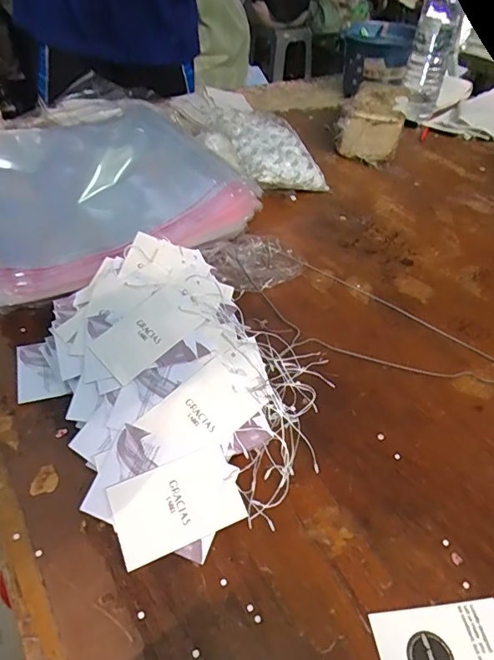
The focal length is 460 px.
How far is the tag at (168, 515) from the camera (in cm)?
34.6
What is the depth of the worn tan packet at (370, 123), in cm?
87.5
